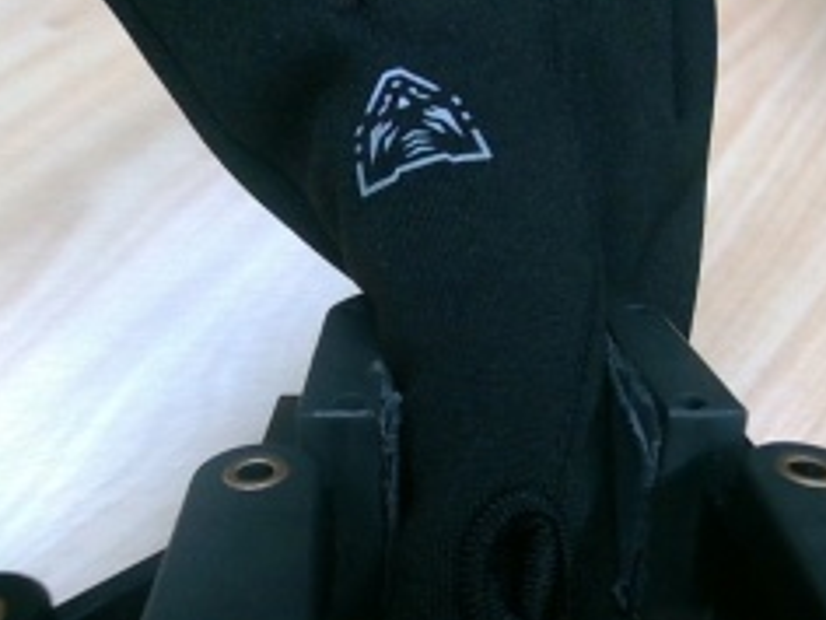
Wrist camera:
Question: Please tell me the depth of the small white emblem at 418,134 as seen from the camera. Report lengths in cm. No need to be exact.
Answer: 9 centimeters

